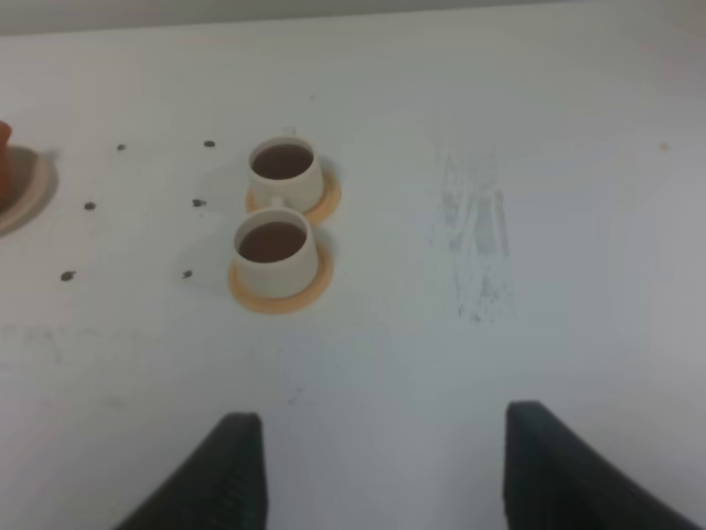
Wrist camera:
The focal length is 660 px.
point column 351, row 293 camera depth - 454 mm
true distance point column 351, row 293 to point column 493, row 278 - 97 mm
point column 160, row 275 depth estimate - 481 mm
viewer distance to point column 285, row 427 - 393 mm
